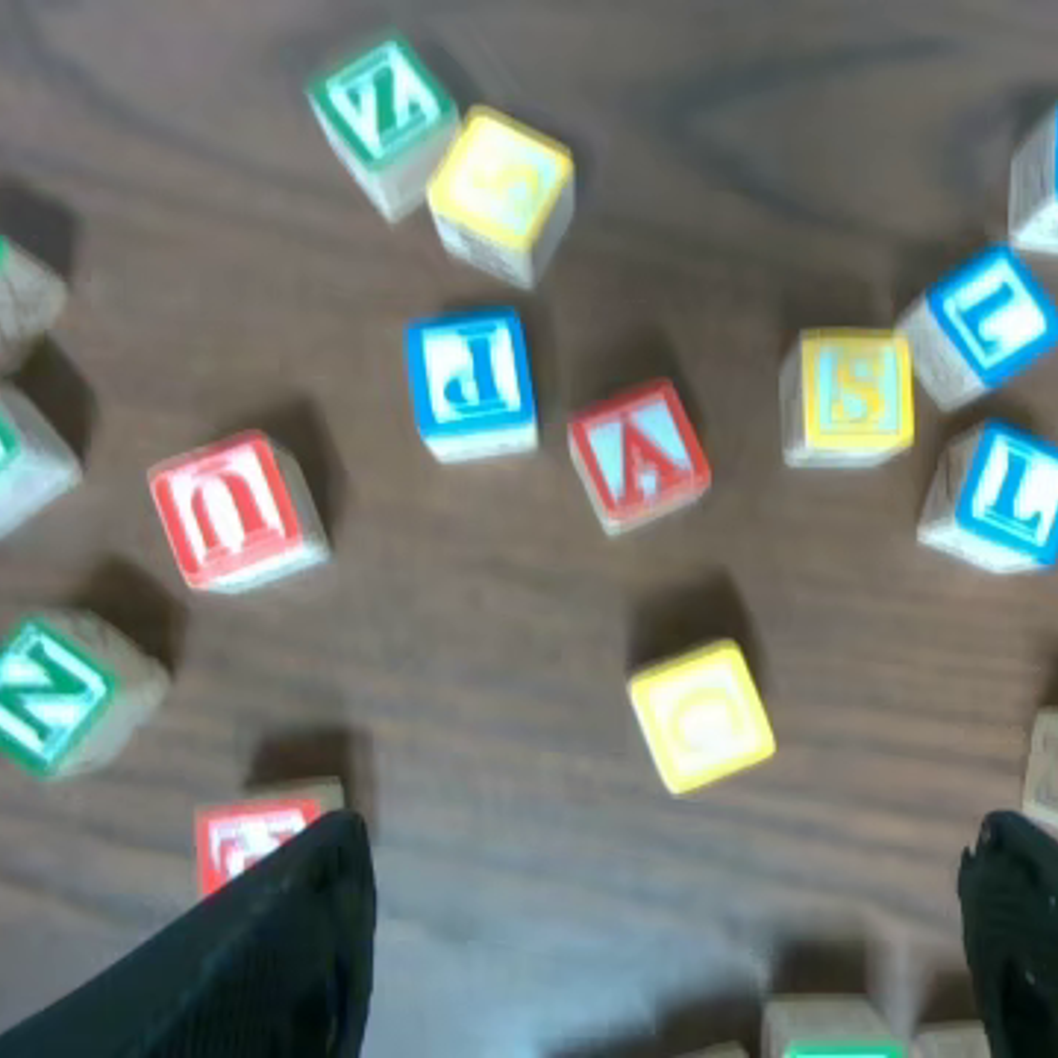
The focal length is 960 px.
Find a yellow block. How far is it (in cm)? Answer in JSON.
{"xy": [692, 692], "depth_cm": 24.2}
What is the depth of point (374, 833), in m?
0.260
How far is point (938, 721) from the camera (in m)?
0.278
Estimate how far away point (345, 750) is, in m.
0.262
